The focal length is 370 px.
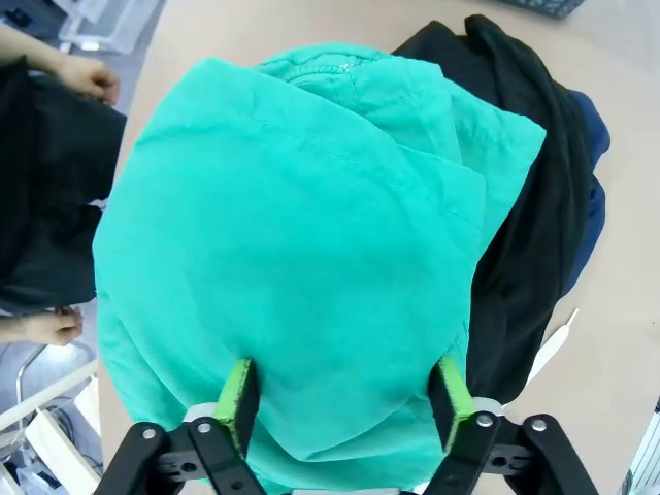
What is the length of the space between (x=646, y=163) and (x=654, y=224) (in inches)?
2.38

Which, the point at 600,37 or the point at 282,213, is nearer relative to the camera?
the point at 282,213

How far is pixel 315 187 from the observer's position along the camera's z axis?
0.430 feet

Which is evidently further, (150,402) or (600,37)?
(600,37)

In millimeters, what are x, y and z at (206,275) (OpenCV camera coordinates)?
(-46, 9, 133)

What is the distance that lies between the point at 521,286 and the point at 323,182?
0.139m

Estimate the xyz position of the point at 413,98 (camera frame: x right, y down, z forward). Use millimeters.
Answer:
(34, -64, 144)

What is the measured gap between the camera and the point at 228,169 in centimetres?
13.3

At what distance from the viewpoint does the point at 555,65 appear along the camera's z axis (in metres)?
0.270

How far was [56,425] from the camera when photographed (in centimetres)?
84.1

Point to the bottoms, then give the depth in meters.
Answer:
(290, 237), 0.134 meters

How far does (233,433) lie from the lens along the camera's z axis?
3.78 inches

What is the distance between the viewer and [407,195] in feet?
0.428

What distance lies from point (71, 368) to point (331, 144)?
1646mm

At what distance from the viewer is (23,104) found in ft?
0.949

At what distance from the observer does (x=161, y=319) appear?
0.450 ft

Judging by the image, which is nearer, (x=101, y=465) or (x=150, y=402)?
(x=150, y=402)

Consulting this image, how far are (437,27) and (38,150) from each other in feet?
1.429
